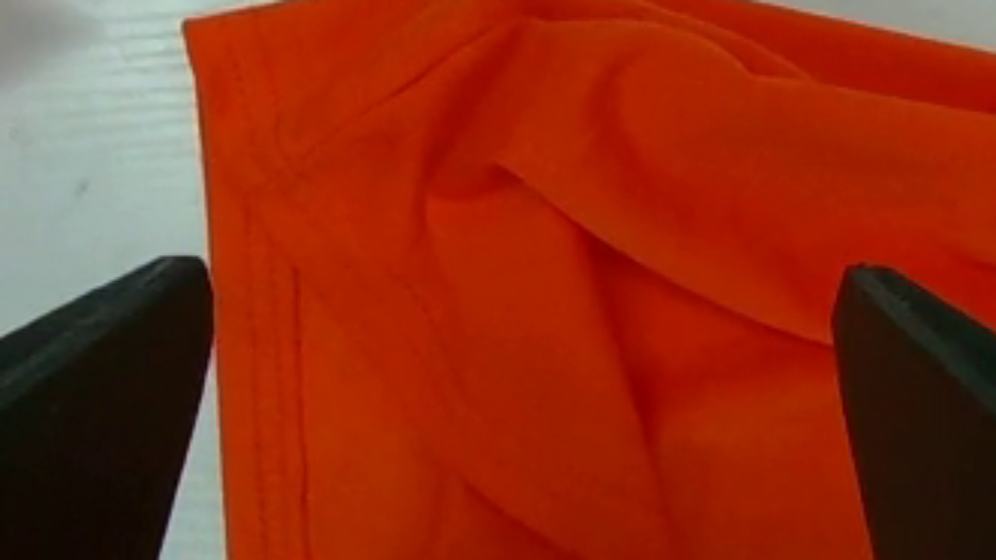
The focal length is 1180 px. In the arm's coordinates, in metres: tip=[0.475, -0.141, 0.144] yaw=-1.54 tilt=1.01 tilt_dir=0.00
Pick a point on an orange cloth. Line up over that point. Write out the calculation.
Orange cloth: pixel (543, 212)
Going straight down, the gripper lands at: (514, 294)
Offset right in the image ≈ 0.006 m
Offset up in the image ≈ 0.018 m
Image right, in the arm's axes = (cos(yaw), sin(yaw)) = (cos(-1.54), sin(-1.54)) = (0.031, -1.000)
Image up, in the arm's axes = (-sin(yaw), cos(yaw)) = (1.000, 0.031)
Move = offset right × image right + offset up × image up = 0.006 × (0.031, -1.000) + 0.018 × (1.000, 0.031) = (0.018, -0.005) m
Target = tip + move = (0.475, -0.141) + (0.018, -0.005) = (0.493, -0.146) m
Length of the move = √(0.018² + (-0.005)²) = 0.019 m
Lined up before moving (within 0.02 m)? 0.019 < 0.02, so yes
